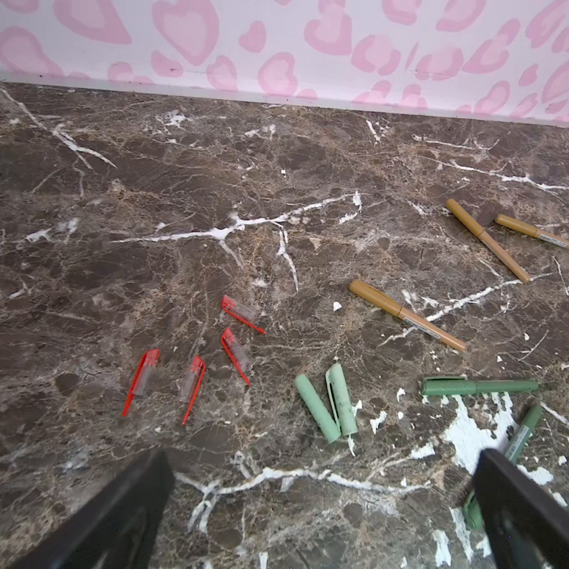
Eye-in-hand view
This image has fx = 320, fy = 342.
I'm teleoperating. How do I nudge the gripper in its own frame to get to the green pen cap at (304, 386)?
1.0 centimetres to the left, 11.2 centimetres down and 15.1 centimetres forward
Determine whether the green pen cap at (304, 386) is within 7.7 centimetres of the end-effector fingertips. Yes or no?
no
